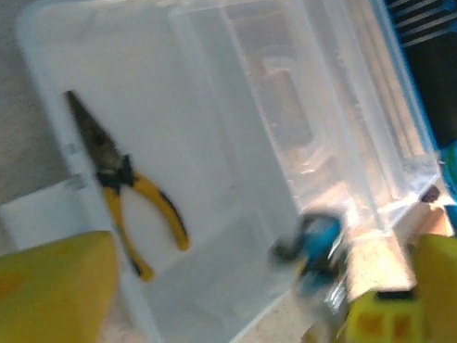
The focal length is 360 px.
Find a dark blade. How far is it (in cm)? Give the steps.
Location: (101, 147)
Endpoints: (71, 91), (113, 171)
Span in pixels = √((113 − 71)² + (171 − 91)²) = 90 px
Physical span ≈ 7.1 cm
Distance = focal length × physical span ÷ span in pixels = 360 × 7.1 ÷ 90 = 28.4 cm
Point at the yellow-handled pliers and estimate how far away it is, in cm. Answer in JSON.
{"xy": [115, 171], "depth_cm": 28.6}
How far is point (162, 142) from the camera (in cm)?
32.7
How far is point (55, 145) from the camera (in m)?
0.28
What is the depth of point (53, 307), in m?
0.07
